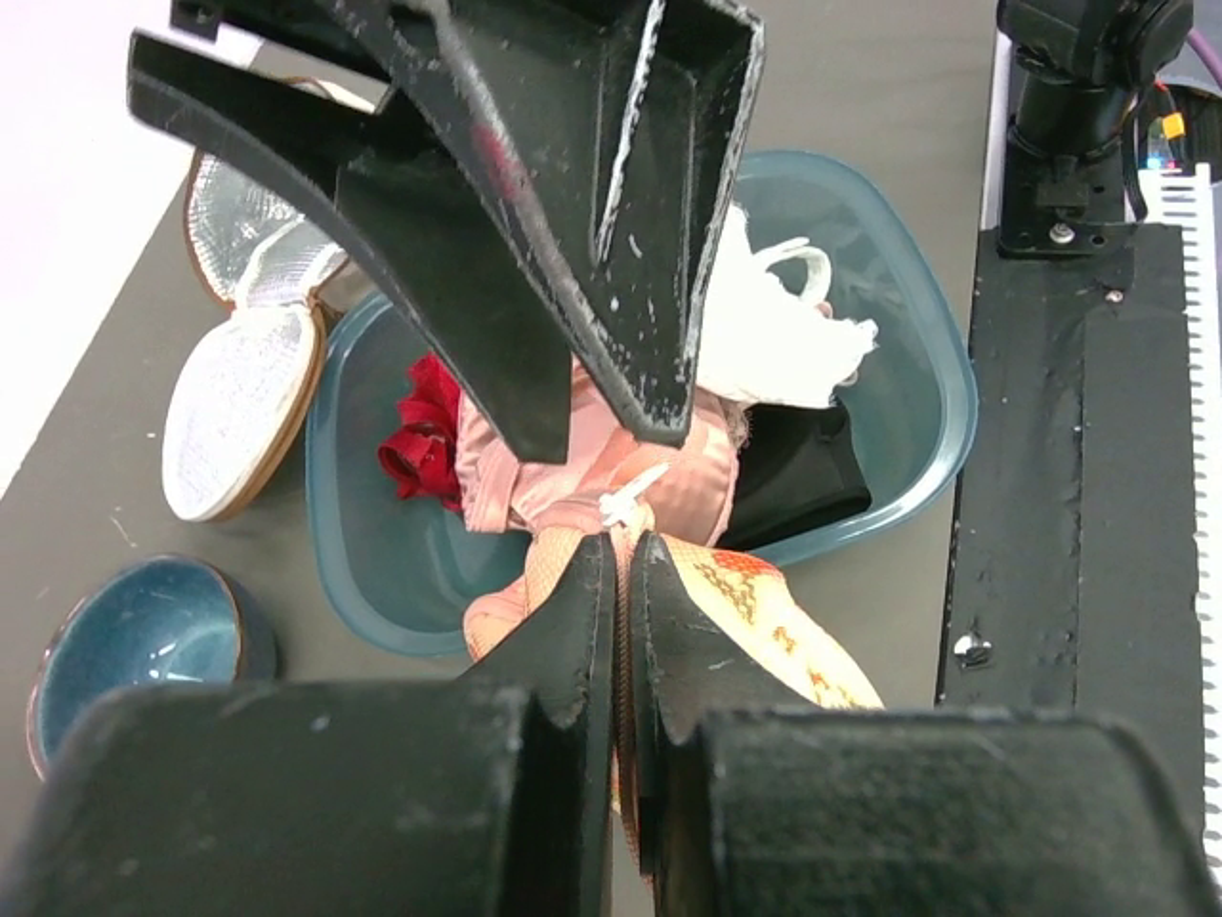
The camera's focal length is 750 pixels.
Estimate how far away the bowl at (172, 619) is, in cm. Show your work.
Actual size ≈ 14.2 cm
Edge pixels: (30, 696), (249, 600)
Size in the image = √((249 − 30)² + (696 − 600)²) = 239 px
Depth = focal length × actual size ÷ size in the image = 750 × 14.2 ÷ 239 = 44.6 cm
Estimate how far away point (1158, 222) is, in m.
0.45
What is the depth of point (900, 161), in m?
0.52
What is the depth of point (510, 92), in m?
0.12
